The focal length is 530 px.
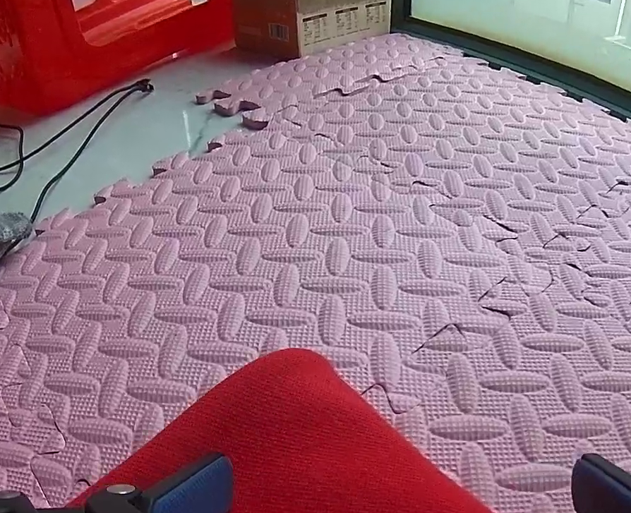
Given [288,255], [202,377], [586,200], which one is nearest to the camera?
[202,377]

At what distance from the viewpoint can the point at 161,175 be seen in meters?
0.415

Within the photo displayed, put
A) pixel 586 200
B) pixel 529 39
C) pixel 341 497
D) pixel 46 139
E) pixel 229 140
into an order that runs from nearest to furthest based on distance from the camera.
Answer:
pixel 341 497
pixel 586 200
pixel 229 140
pixel 46 139
pixel 529 39

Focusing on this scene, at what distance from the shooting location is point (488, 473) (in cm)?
19.8

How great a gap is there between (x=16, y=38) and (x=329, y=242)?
48.5 centimetres

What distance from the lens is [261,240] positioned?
33.4 cm

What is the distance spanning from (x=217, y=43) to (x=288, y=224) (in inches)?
19.49

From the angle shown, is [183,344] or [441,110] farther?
[441,110]

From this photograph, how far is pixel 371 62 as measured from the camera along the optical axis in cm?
58.8

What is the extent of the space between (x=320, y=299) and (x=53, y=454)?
6.43 inches

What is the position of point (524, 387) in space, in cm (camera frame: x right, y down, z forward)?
(9.9, 6.2, 23.1)

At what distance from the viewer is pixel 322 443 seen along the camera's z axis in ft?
0.474

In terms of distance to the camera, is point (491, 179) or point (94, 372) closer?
point (94, 372)

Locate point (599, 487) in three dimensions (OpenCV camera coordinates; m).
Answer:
(0.064, 0.052, 0.099)

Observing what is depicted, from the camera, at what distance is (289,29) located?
0.617 meters

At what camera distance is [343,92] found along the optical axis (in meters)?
0.519

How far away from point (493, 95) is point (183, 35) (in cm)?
43.2

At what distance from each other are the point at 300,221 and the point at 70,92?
0.429 metres

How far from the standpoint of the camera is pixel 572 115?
0.473 meters

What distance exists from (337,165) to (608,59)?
1.249ft

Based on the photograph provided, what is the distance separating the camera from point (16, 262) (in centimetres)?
34.1

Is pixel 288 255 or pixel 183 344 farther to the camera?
pixel 288 255

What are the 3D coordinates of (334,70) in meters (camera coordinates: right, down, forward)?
(0.016, -0.212, 0.572)
